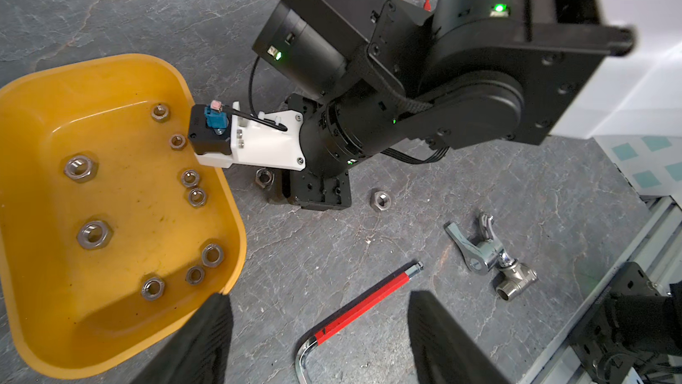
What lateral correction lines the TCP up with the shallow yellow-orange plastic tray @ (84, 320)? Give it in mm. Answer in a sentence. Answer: I'd say 206 mm left.
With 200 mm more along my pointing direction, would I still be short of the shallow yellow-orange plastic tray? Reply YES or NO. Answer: NO.
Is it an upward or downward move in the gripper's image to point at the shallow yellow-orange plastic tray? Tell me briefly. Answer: Down from the camera's view.
